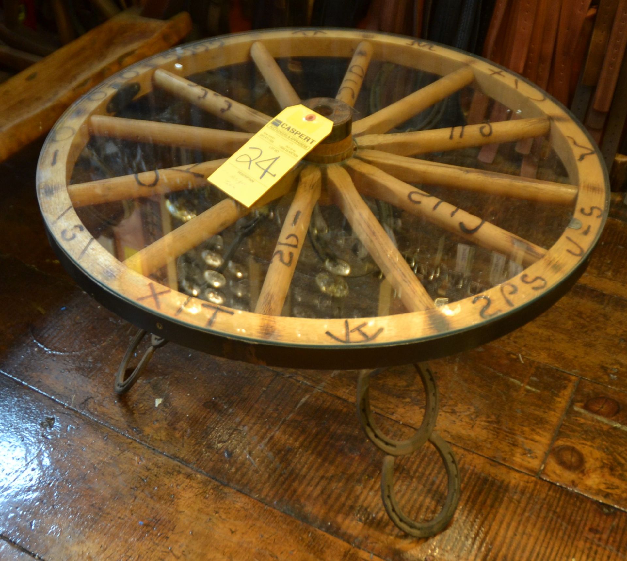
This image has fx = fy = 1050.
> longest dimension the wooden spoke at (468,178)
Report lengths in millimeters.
290
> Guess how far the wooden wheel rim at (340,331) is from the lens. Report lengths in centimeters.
117.0
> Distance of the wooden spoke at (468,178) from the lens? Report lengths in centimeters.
136.9
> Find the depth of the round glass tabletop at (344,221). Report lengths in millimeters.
1354
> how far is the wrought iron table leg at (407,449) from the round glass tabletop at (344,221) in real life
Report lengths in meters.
0.346
